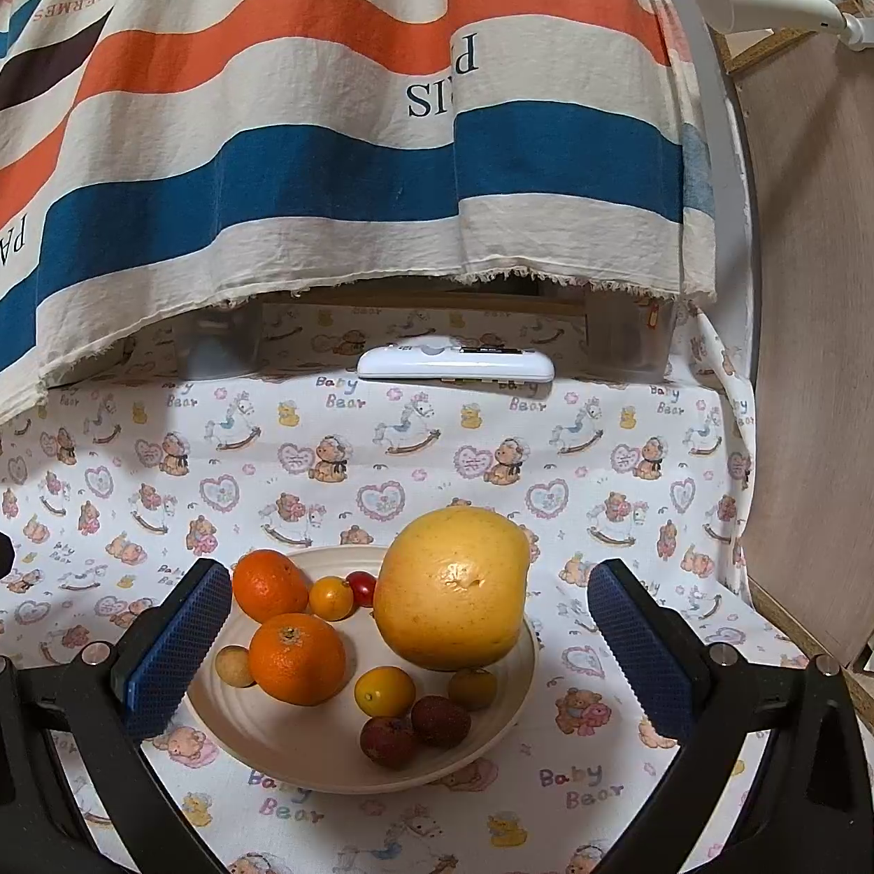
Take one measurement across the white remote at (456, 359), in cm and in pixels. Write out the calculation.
True size ≈ 13.7 cm
Opposite edges: (359, 356), (551, 362)
Apparent size = √((551 − 359)² + (362 − 356)²) = 192 px
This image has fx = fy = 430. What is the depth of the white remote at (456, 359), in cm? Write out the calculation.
Distance from the camera = focal length × true size ÷ apparent size = 430 × 13.7 ÷ 192 = 30.7 cm
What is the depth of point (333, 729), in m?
0.171
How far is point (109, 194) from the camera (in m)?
0.196
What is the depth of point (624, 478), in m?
0.324
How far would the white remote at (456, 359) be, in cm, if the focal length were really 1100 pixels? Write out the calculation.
Distance from the camera = focal length × true size ÷ apparent size = 1100 × 13.7 ÷ 192 = 78.5 cm
